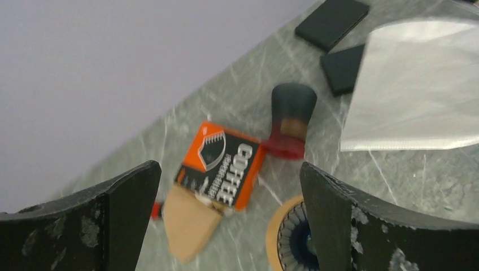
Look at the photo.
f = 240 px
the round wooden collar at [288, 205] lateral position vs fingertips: 0.070 m to the right
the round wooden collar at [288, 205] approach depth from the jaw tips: 0.050 m
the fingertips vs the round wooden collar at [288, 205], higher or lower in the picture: higher
